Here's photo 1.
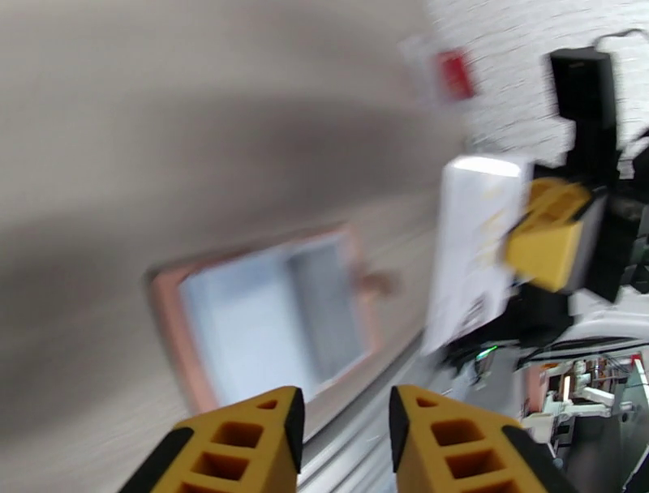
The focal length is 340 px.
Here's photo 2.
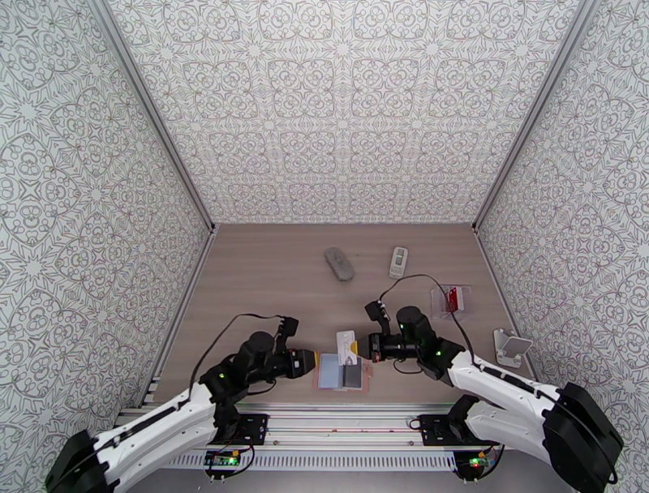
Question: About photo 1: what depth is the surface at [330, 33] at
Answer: The camera is 0.292 m from the surface at [330, 33].

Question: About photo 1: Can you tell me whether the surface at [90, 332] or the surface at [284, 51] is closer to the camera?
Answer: The surface at [90, 332], by the look of it.

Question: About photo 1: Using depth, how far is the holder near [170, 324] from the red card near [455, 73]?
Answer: About 0.497 m.

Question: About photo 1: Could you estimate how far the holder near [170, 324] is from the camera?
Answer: 0.148 m from the camera.

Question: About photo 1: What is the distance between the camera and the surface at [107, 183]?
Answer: 0.131 m.

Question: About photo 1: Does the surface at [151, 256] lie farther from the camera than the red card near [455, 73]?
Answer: no

